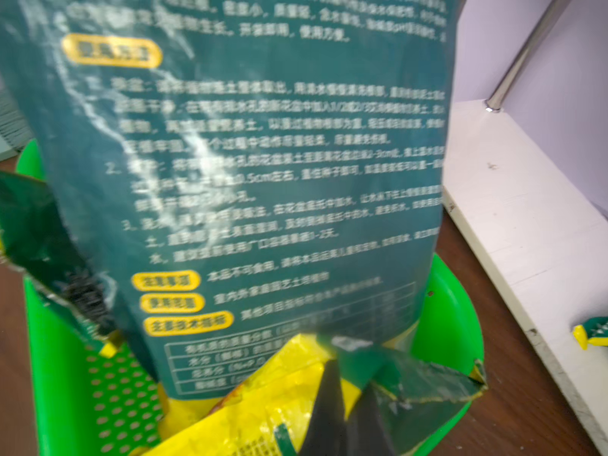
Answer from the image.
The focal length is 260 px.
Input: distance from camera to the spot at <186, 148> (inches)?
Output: It's roughly 4 inches from the lens.
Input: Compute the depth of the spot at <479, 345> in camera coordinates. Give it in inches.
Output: Maybe 7 inches.
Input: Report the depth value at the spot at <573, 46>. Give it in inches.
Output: I'd say 12 inches.
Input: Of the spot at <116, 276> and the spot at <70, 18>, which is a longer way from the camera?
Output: The spot at <116, 276> is the farther one.
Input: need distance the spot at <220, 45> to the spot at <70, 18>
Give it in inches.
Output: Roughly 2 inches.
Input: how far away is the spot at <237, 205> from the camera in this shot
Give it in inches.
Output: Approximately 5 inches.
